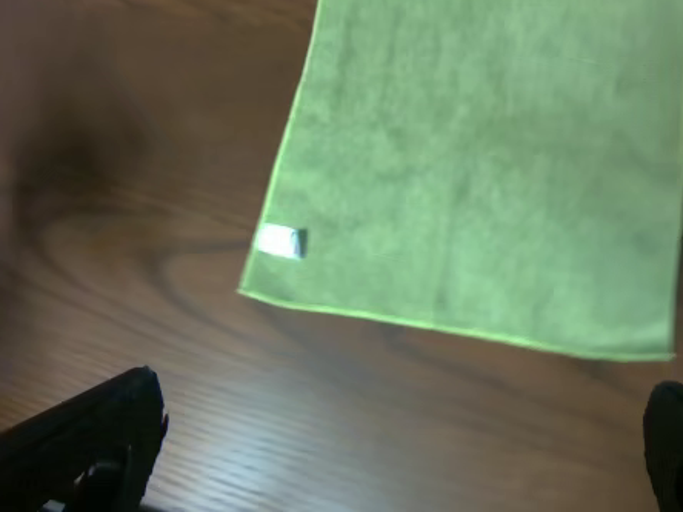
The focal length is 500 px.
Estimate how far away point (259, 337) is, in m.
0.36
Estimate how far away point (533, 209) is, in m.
0.36
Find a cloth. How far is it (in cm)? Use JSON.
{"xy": [479, 182], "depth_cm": 37.3}
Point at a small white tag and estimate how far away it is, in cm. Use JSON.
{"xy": [277, 240], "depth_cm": 37.8}
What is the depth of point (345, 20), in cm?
42.2
